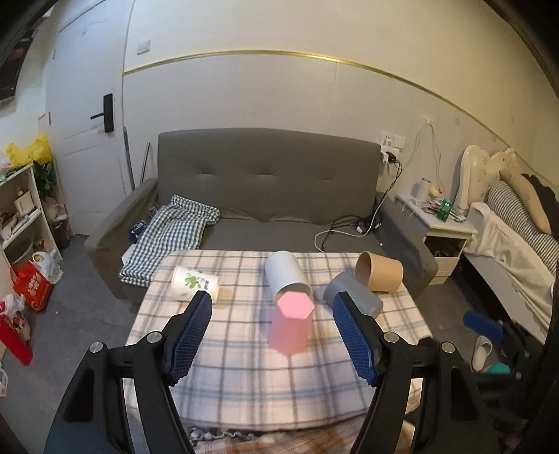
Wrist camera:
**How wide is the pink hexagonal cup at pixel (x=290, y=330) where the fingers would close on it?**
5.6cm

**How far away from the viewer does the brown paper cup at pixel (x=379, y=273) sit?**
39.3cm

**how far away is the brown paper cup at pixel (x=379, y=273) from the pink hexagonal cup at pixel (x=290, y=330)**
23.0cm

